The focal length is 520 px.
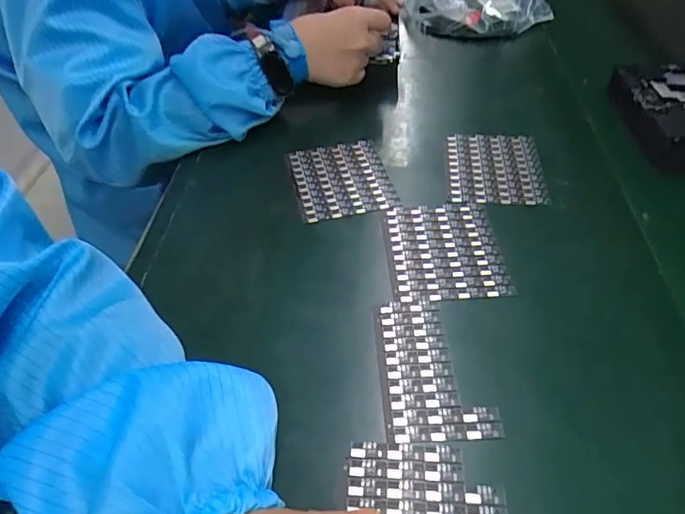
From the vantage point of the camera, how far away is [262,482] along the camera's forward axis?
0.238 m

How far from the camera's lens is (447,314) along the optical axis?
1.147ft

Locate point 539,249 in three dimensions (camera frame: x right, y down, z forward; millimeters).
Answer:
(155, -5, 407)

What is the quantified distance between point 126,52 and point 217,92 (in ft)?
0.325

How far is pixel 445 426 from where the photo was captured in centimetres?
29.3

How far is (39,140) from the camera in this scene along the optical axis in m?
0.700

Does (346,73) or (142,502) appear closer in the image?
(142,502)

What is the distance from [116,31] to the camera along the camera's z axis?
0.494m

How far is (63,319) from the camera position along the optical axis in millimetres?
267

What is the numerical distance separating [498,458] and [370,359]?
3.67 inches

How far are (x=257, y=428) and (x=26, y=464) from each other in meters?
0.101

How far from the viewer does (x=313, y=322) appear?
14.11 inches

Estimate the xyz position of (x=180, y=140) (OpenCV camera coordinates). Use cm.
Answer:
(-15.6, -11.3, 49.8)

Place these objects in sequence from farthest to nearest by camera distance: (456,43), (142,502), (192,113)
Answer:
(456,43) → (192,113) → (142,502)

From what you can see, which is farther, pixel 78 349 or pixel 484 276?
pixel 484 276

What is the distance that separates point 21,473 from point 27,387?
1.75 inches

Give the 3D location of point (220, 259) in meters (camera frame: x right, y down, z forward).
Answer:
(-0.094, 0.002, 0.399)

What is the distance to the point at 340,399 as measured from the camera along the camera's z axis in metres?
0.313

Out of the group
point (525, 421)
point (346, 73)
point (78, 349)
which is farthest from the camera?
point (346, 73)

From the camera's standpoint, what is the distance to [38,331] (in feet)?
0.854

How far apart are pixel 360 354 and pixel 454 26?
0.566 m

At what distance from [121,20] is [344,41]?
0.243m

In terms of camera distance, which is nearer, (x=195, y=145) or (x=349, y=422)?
(x=349, y=422)
